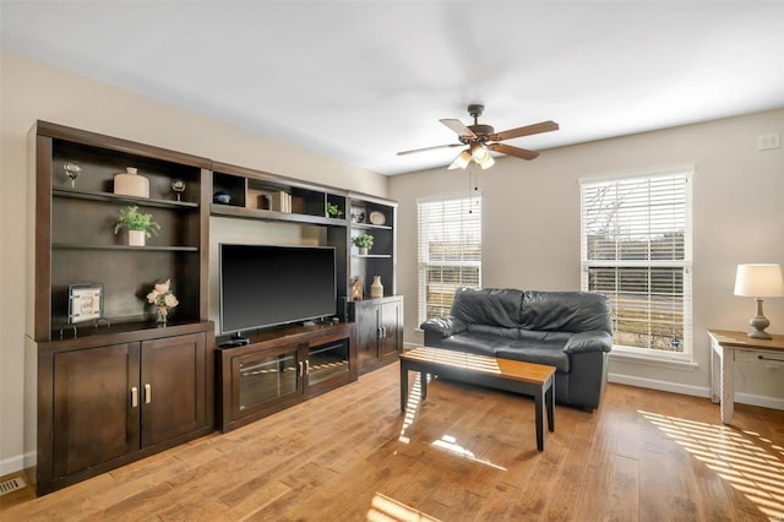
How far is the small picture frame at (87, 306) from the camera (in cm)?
247.8
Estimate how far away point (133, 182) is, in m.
2.64
